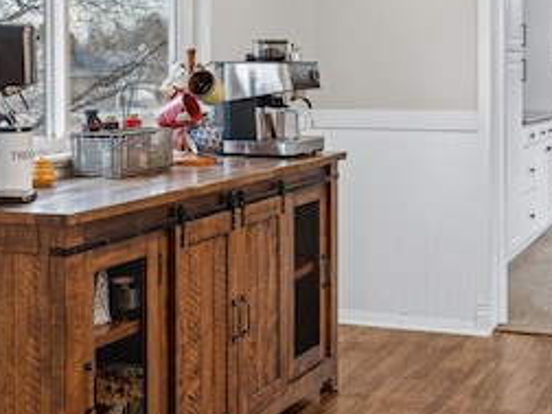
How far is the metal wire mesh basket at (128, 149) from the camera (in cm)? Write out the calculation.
Opposite edges: (70, 156), (174, 149)
True size ≈ 29.9 cm
Apparent size = √((174 - 70)² + (156 - 149)²) = 104 px
Focal length ≈ 1060 px
Distance = focal length · true size / apparent size = 1060 · 29.9 / 104 = 304.8 cm
